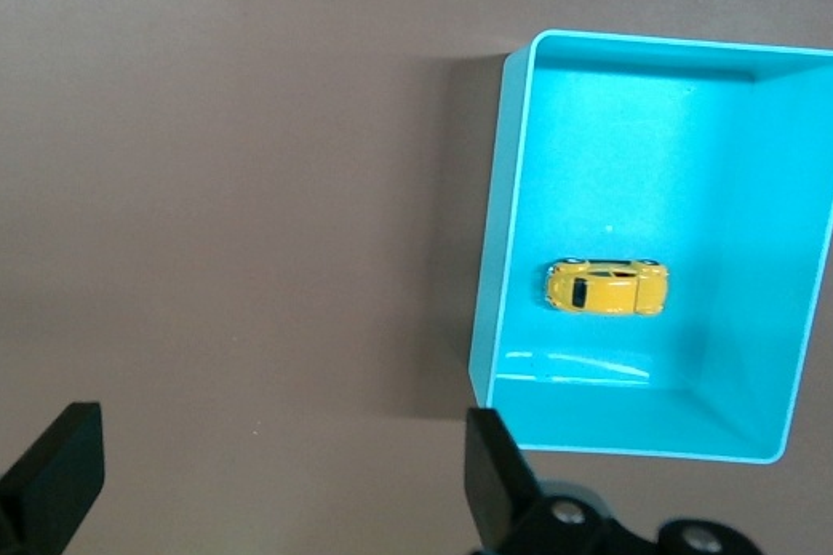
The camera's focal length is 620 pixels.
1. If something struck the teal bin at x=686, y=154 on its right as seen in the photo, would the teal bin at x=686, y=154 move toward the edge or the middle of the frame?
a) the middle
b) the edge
a
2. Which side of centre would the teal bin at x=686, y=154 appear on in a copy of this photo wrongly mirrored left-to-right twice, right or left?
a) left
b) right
b
